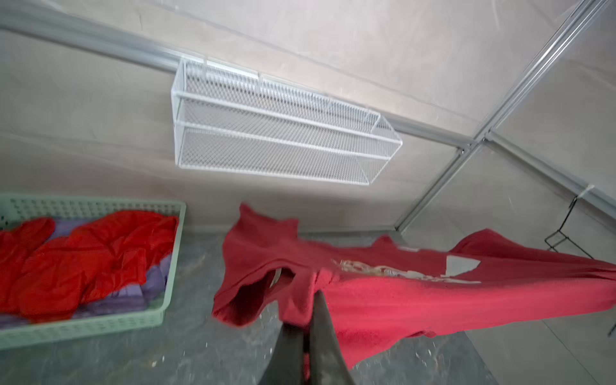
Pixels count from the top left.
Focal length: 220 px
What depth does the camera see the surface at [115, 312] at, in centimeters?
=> 41.0 centimeters
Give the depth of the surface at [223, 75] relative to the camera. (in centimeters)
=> 38.9 centimeters
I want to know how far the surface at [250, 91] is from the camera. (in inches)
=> 16.3 inches
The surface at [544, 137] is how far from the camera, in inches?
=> 22.5 inches
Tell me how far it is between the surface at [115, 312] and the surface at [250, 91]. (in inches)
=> 18.5 inches
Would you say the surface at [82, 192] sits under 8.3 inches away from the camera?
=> no
